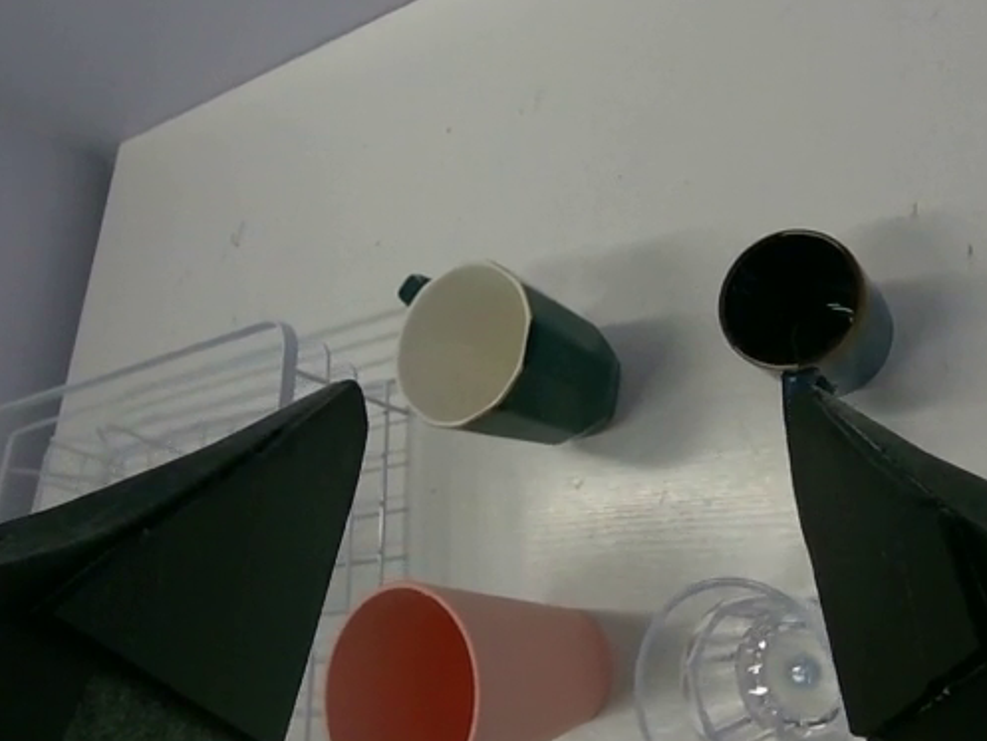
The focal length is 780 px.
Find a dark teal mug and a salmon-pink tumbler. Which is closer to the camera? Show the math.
Dark teal mug: pixel (497, 360), depth ~ 42.2 cm
Salmon-pink tumbler: pixel (453, 682), depth ~ 37.8 cm
Compare the depths: 37.8 < 42.2
Closer to the camera: salmon-pink tumbler
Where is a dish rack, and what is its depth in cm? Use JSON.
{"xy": [30, 453], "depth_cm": 77.3}
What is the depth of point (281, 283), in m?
0.65
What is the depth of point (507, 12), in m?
0.60
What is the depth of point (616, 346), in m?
0.47
